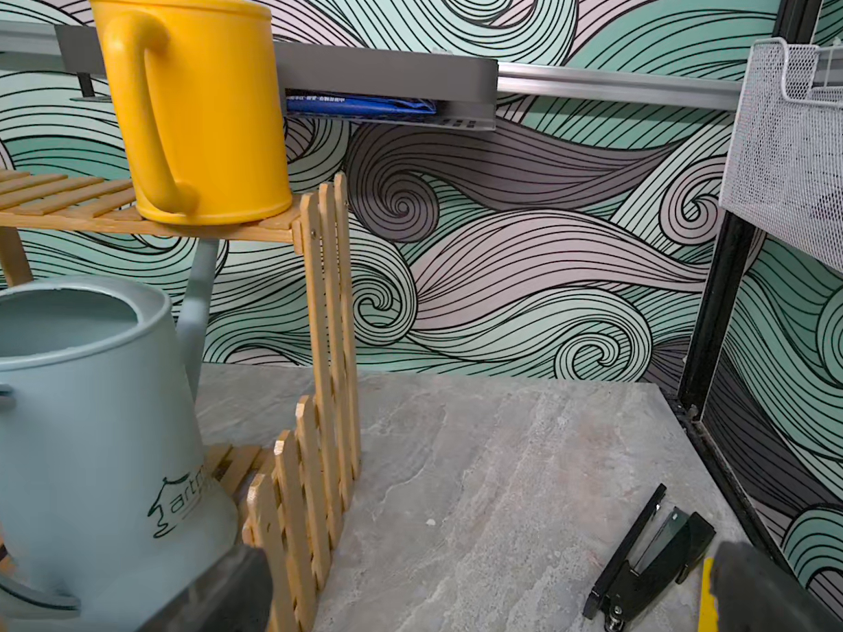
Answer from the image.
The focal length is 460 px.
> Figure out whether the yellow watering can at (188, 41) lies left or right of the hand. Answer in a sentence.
With respect to the fingers, the yellow watering can is located on the left.
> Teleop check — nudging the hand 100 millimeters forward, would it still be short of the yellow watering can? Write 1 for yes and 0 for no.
1
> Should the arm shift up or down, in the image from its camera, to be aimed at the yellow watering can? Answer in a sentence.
In this camera frame, the fingers aim at the yellow watering can once they move up.
